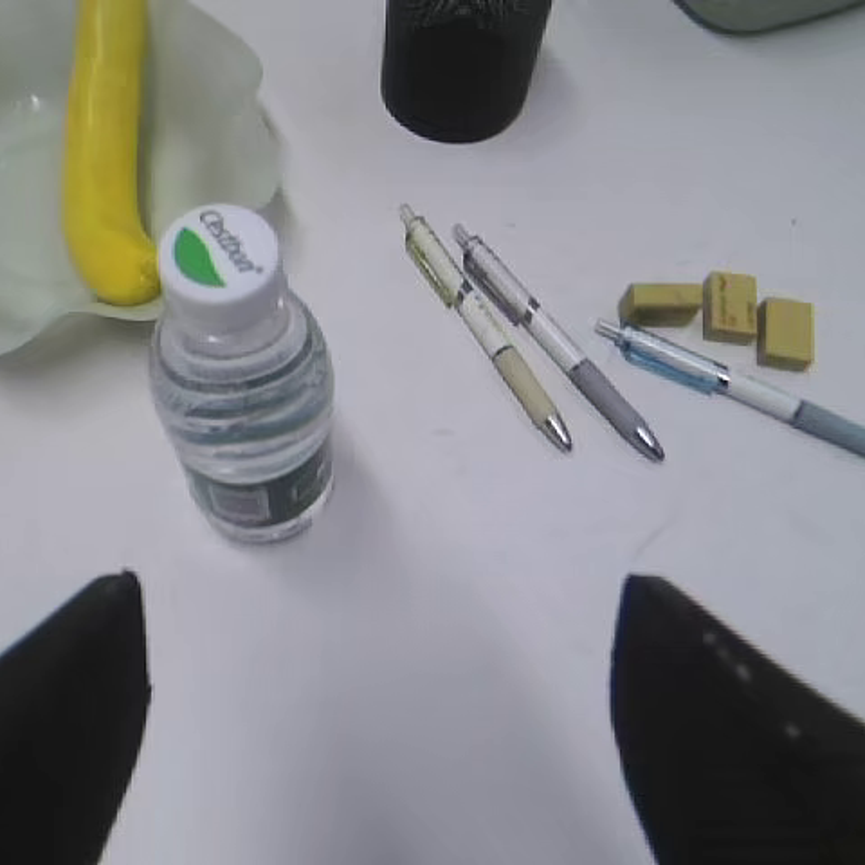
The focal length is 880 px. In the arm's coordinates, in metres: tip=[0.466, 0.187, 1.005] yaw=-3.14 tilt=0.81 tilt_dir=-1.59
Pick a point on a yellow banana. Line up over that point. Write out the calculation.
Yellow banana: pixel (110, 247)
Going straight down, the gripper lands at: (348, 761)
Offset right in the image ≈ -0.105 m
Offset up in the image ≈ 0.197 m
Image right, in the arm's axes = (cos(yaw), sin(yaw)) = (cos(-3.14), sin(-3.14)) = (-1.000, -0.002)
Image up, in the arm's axes = (-sin(yaw), cos(yaw)) = (0.002, -1.000)
Move = offset right · image right + offset up · image up = -0.105 · (-1.000, -0.002) + 0.197 · (0.002, -1.000) = (0.105, -0.197) m
Goal = tip + move = (0.466, 0.187) + (0.105, -0.197) = (0.571, -0.010) m
Distance to move = √(0.105² + (-0.197)²) = 0.223 m
Lined up before moving (within 0.02 m)? 0.223 ≥ 0.02, so no
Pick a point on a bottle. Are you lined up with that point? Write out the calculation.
Bottle: pixel (238, 364)
Going straight down, the gripper lands at: (348, 761)
Offset right in the image ≈ -0.034 m
Offset up in the image ≈ 0.094 m
Image right, in the arm's axes = (cos(yaw), sin(yaw)) = (cos(-3.14), sin(-3.14)) = (-1.000, -0.002)
Image up, in the arm's axes = (-sin(yaw), cos(yaw)) = (0.002, -1.000)
Move = offset right · image right + offset up · image up = -0.034 · (-1.000, -0.002) + 0.094 · (0.002, -1.000) = (0.034, -0.094) m
Goal = tip + move = (0.466, 0.187) + (0.034, -0.094) = (0.500, 0.093) m
Distance to move = √(0.034² + (-0.094)²) = 0.100 m
Lined up (within 0.02 m)? 0.100 ≥ 0.02, so no
